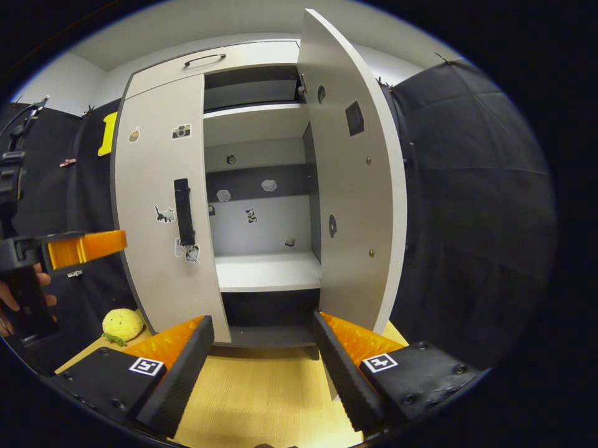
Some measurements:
Can you tell how far the surface at column 228, row 332 is from the camera? A rough figure will do.
352 mm.
How far away from the viewer does the surface at column 168, row 189 sit? A rough figure will do.
286 mm.
what is the distance from camera to the surface at column 111, row 276 minus the distance to the surface at column 195, row 374
A rough figure will do.
510 mm.
Which object has the greater depth, the surface at column 192, row 95 or the surface at column 276, row 158?
The surface at column 276, row 158.
I'd like the distance from the camera to the surface at column 137, row 325. A rough figure will do.
395 mm.
distance the surface at column 137, row 325 and the surface at column 276, row 158
A rough figure will do.
739 mm.
how far is it the surface at column 168, row 189 to the surface at column 111, row 276
A rough figure will do.
771 mm.
